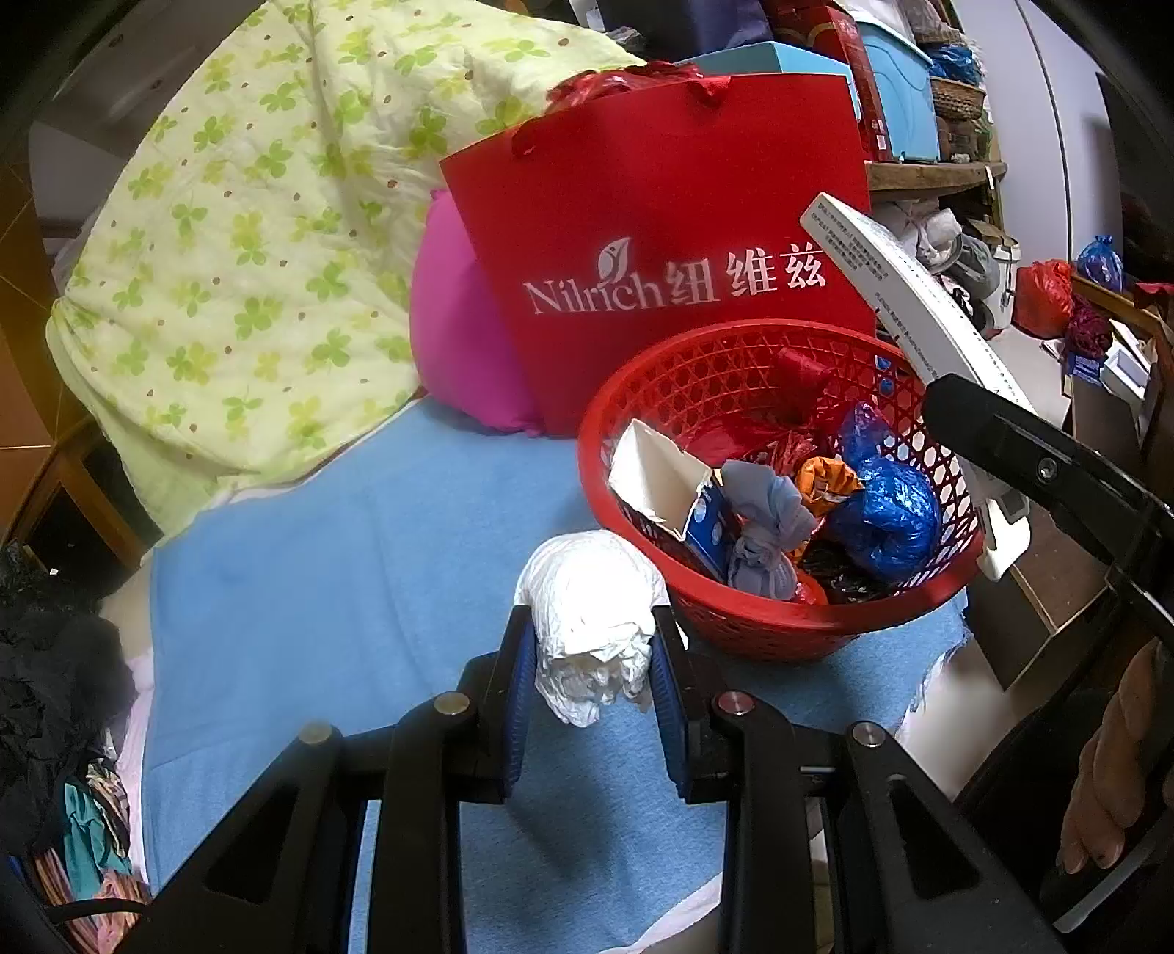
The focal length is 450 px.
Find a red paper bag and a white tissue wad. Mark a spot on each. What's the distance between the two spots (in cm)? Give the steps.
Red paper bag: at (642, 216), depth: about 26.8 cm
White tissue wad: at (593, 591), depth: about 10.7 cm
Gap across the image: about 22.5 cm
Depth gap = 26.8 - 10.7 = 16.1 cm
Distance = sqrt(gap across the image^2 + depth gap^2) = sqrt(22.5^2 + 16.1^2) = 27.7 cm
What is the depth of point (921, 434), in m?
0.24
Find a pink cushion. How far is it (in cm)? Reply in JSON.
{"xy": [467, 359], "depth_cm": 52.0}
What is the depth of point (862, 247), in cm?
9.6
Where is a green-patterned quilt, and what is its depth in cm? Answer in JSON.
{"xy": [230, 323], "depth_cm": 73.3}
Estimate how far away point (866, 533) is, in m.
0.22
